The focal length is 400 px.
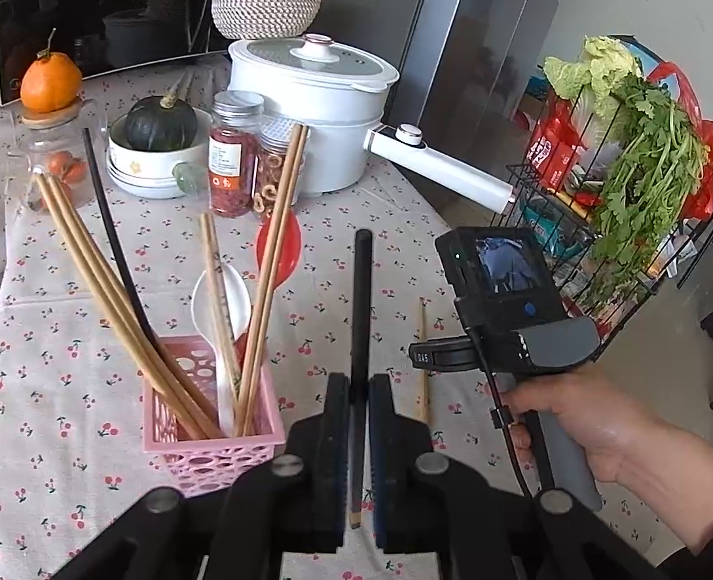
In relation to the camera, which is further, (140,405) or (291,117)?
(291,117)

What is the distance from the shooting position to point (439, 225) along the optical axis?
0.58 meters

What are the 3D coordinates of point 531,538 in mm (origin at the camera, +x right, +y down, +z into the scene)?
(35, 50, 64)

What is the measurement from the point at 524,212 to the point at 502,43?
538mm

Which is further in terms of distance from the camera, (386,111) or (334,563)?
(386,111)

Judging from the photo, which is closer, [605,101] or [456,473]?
[456,473]

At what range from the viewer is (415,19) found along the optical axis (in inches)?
23.61

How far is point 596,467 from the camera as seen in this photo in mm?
216

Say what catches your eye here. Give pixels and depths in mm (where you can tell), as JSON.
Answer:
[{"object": "wire rack", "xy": [568, 224]}, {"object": "black chopstick", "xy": [361, 318], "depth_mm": 127}, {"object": "white pot", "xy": [310, 89], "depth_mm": 419}, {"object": "white spoon", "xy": [206, 309]}]

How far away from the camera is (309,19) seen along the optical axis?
491 mm

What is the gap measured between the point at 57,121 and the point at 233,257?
0.920 feet

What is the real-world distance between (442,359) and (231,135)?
0.32 metres

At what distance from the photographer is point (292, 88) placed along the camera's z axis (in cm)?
41.8

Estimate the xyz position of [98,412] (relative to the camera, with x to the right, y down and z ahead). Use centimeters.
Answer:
(-21.0, 10.0, 26.8)

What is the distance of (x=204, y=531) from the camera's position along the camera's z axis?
67 mm

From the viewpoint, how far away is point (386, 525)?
70 mm

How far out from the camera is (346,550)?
0.25 metres

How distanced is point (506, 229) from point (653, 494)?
0.22 m
